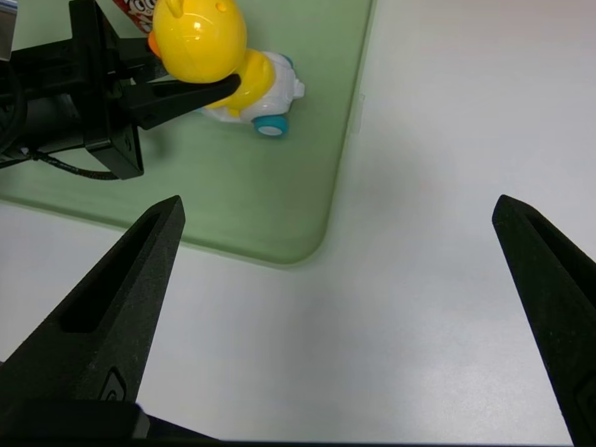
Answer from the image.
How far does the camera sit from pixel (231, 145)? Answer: About 33.0 centimetres
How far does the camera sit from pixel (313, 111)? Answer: About 31.5 centimetres
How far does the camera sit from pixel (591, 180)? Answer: About 26.6 centimetres
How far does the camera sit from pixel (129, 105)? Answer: About 24.7 centimetres
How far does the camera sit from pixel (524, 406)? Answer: About 26.4 centimetres
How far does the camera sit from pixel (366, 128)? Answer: About 30.6 centimetres
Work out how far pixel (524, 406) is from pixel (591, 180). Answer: About 15.6 centimetres
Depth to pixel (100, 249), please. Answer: About 35.4 centimetres
